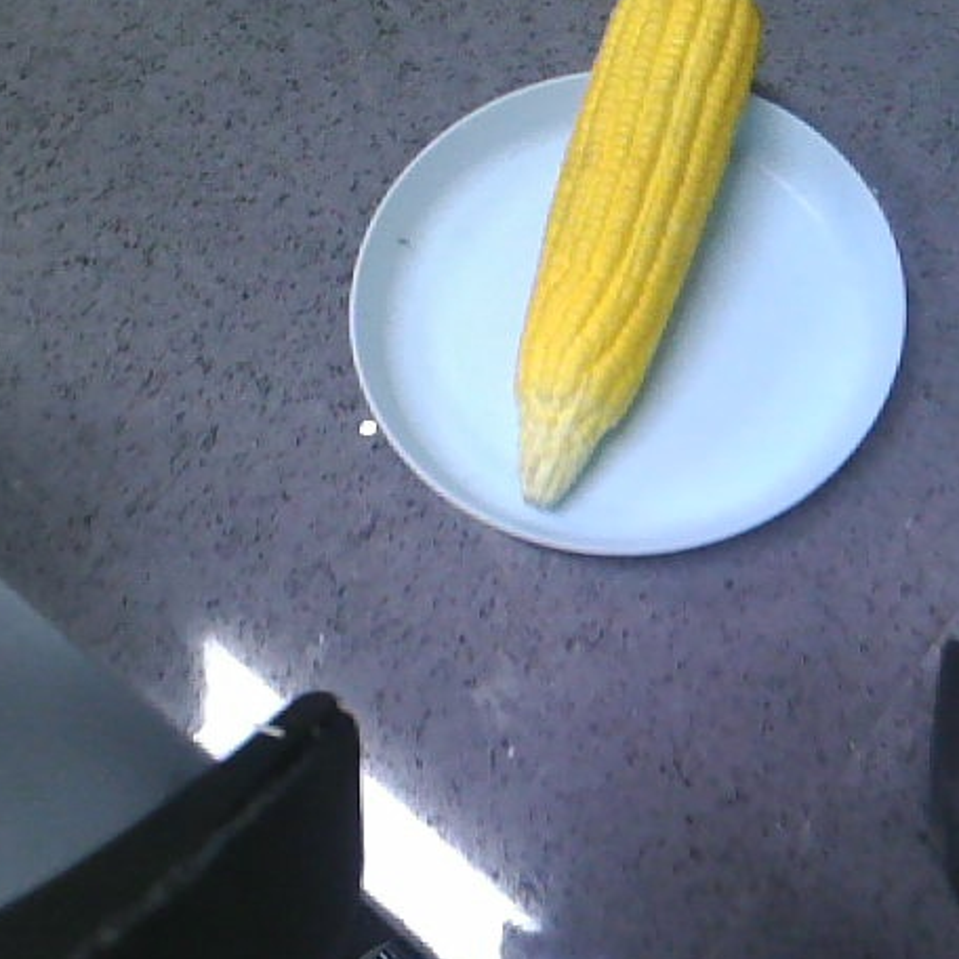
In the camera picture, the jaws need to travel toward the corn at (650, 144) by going up.
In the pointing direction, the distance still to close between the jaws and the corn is 9 inches.
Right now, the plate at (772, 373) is 10 inches from the gripper tips.
